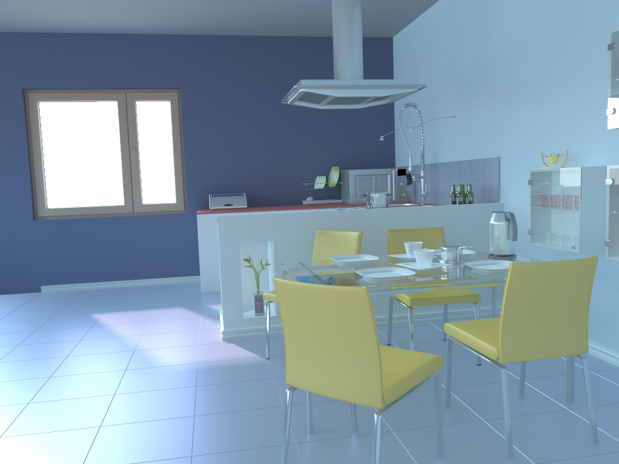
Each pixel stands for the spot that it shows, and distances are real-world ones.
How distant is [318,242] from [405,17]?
2870 millimetres

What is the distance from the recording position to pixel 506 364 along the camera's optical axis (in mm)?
2823

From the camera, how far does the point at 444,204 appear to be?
4650 millimetres

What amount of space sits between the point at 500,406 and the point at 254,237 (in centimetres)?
178

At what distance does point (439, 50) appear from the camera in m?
4.62

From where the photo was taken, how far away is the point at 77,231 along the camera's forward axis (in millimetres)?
5315

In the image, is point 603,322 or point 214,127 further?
point 214,127

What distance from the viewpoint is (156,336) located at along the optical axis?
11.7 feet

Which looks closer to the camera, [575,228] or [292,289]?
[292,289]

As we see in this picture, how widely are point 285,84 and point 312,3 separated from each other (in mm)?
1138

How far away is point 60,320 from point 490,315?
3.21 m

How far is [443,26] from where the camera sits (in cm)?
452

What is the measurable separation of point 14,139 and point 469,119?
4.19m

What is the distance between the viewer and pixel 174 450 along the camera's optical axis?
80.0 inches

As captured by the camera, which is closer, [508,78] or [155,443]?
[155,443]

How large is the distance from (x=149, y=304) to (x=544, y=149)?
10.8 feet

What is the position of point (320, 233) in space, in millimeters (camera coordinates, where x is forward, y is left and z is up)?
(3274, -68, -9)

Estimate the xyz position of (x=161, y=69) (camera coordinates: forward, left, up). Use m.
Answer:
(5.33, 1.48, 1.61)

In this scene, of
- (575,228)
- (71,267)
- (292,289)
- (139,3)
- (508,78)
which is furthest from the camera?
(71,267)

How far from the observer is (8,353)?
332 cm

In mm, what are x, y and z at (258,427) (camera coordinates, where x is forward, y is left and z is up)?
(2197, 209, -801)

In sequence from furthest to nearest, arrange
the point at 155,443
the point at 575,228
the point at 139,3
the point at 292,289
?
the point at 139,3 → the point at 575,228 → the point at 155,443 → the point at 292,289

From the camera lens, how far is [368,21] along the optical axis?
5.12m
